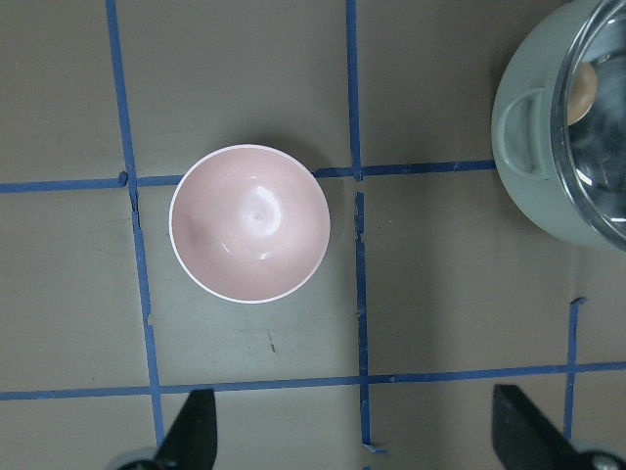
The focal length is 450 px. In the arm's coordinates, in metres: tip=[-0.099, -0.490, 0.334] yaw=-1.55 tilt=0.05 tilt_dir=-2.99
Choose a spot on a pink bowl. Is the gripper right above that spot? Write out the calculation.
Pink bowl: pixel (250, 219)
Where the gripper would land: (326, 251)
Offset right in the image ≈ -0.080 m
Offset up in the image ≈ 0.025 m
Image right, in the arm's axes = (cos(yaw), sin(yaw)) = (cos(-1.55), sin(-1.55)) = (0.021, -1.000)
Image up, in the arm's axes = (-sin(yaw), cos(yaw)) = (1.000, 0.021)
Move = offset right × image right + offset up × image up = -0.080 × (0.021, -1.000) + 0.025 × (1.000, 0.021) = (0.023, 0.081) m
Target = tip + move = (-0.099, -0.490) + (0.023, 0.081) = (-0.076, -0.409) m
Length of the move = √(0.023² + 0.081²) = 0.084 m
Lined up (within 0.02 m)? 0.084 ≥ 0.02, so no
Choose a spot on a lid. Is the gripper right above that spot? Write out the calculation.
Lid: pixel (590, 147)
Where the gripper would land: (326, 251)
Offset right in the image ≈ 0.258 m
Offset up in the image ≈ 0.095 m
Image right, in the arm's axes = (cos(yaw), sin(yaw)) = (cos(-1.55), sin(-1.55)) = (0.021, -1.000)
Image up, in the arm's axes = (-sin(yaw), cos(yaw)) = (1.000, 0.021)
Move = offset right × image right + offset up × image up = 0.258 × (0.021, -1.000) + 0.095 × (1.000, 0.021) = (0.100, -0.256) m
Target = tip + move = (-0.099, -0.490) + (0.100, -0.256) = (0.001, -0.746) m
Length of the move = √(0.100² + (-0.256)²) = 0.275 m
Lined up (within 0.02 m)? 0.275 ≥ 0.02, so no
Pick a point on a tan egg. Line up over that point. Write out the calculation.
Tan egg: pixel (583, 92)
Where the gripper would land: (326, 251)
Offset right in the image ≈ 0.225 m
Offset up in the image ≈ 0.140 m
Image right, in the arm's axes = (cos(yaw), sin(yaw)) = (cos(-1.55), sin(-1.55)) = (0.021, -1.000)
Image up, in the arm's axes = (-sin(yaw), cos(yaw)) = (1.000, 0.021)
Move = offset right × image right + offset up × image up = 0.225 × (0.021, -1.000) + 0.140 × (1.000, 0.021) = (0.145, -0.222) m
Target = tip + move = (-0.099, -0.490) + (0.145, -0.222) = (0.046, -0.712) m
Length of the move = √(0.145² + (-0.222)²) = 0.265 m
Lined up already (within 0.02 m)? 0.265 ≥ 0.02, so no
